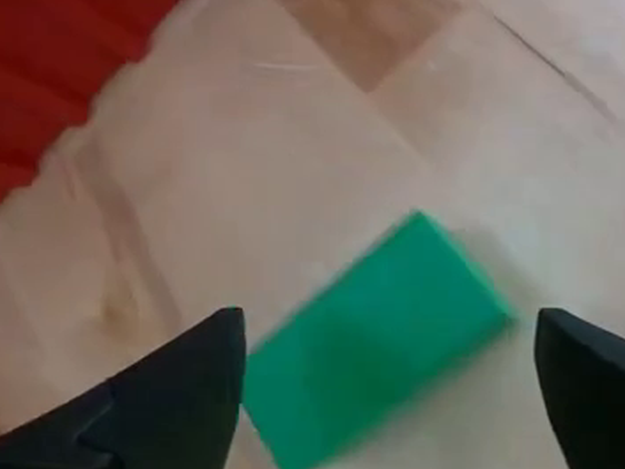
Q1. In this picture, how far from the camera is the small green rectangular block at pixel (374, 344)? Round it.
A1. 13 cm

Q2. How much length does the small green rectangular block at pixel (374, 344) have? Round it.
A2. 6 cm

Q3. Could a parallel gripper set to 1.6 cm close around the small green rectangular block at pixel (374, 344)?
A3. no

